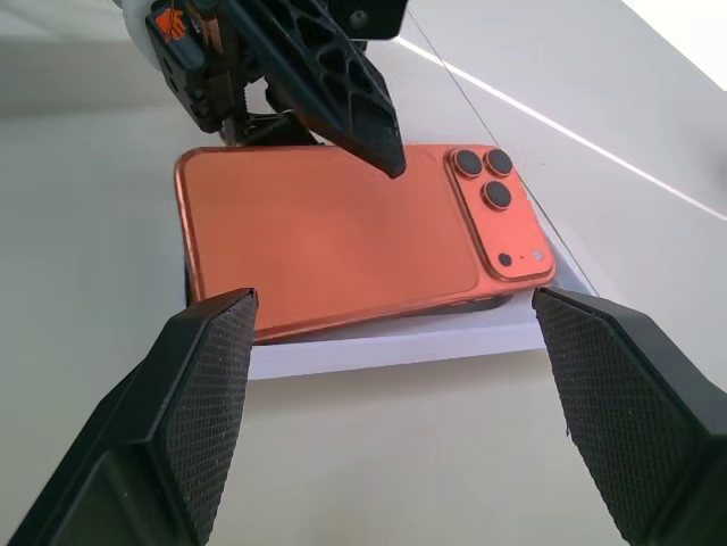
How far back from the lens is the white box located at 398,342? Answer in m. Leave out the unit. 0.193
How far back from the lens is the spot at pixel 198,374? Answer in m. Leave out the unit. 0.067
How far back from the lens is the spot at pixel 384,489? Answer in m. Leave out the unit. 0.164
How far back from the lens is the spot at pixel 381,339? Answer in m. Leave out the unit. 0.189
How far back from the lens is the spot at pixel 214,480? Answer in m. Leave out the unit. 0.071
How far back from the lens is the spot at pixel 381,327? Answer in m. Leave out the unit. 0.198
